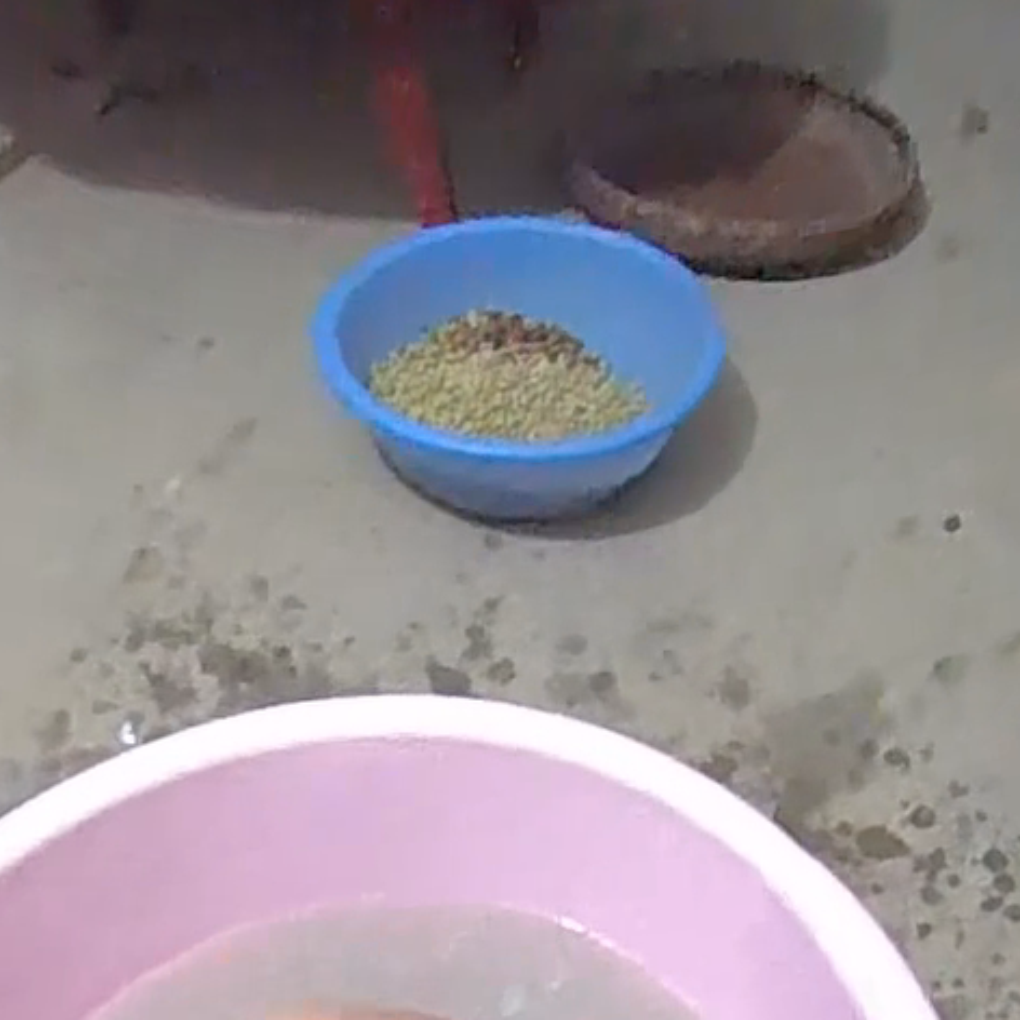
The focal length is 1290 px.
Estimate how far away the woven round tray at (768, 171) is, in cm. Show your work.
Opposite edges: (565, 171), (921, 171)
Physical size ≈ 42.4 cm
Size in the image = 921 - 565 = 356 px
Depth = focal length × physical size / size in the image = 1290 × 42.4 / 356 = 153.6 cm
